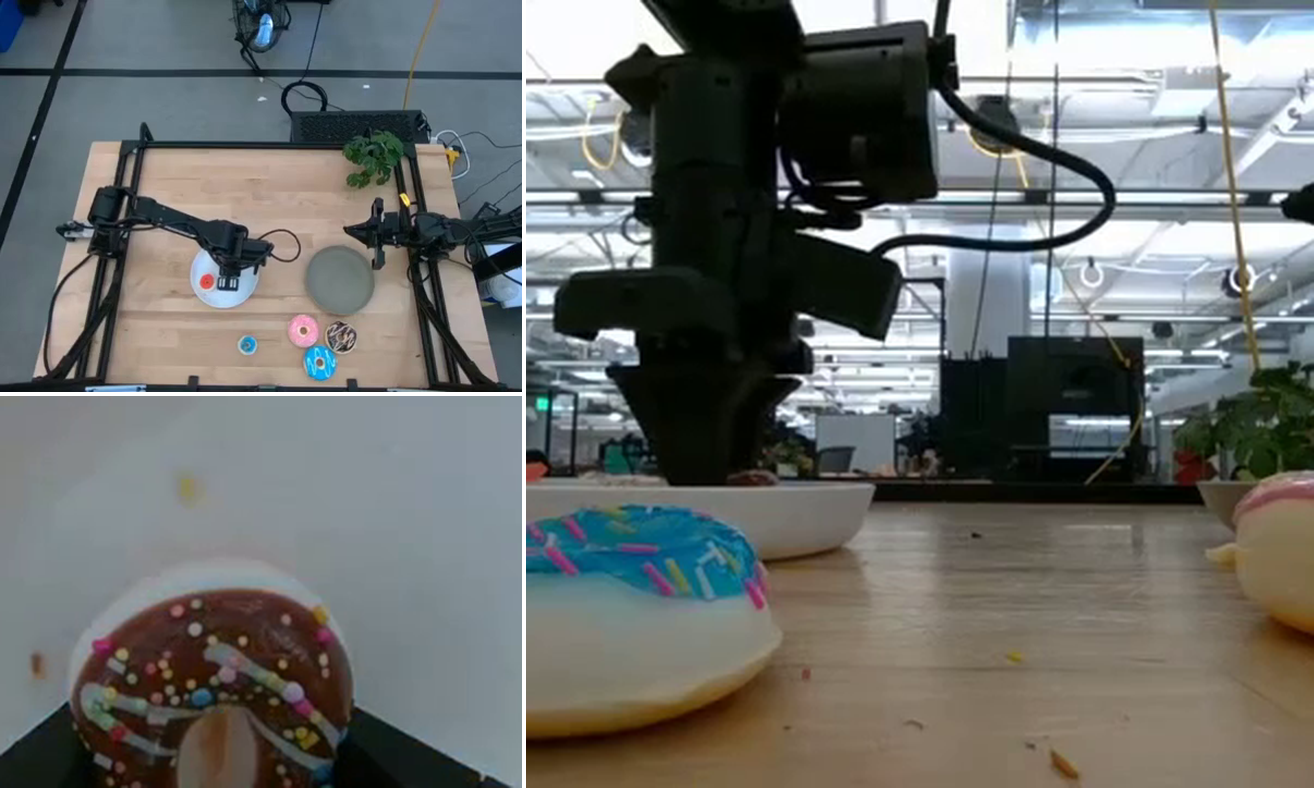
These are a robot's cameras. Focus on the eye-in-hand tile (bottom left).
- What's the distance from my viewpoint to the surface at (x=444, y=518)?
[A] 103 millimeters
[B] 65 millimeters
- [A] 103 millimeters
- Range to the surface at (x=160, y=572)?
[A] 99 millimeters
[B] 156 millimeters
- [A] 99 millimeters
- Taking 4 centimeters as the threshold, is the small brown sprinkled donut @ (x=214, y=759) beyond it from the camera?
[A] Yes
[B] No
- [A] Yes
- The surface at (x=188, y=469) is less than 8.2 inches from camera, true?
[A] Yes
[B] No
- [A] Yes
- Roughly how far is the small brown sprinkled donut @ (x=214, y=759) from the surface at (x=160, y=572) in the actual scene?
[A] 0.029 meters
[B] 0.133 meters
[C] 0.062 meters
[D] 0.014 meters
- [A] 0.029 meters
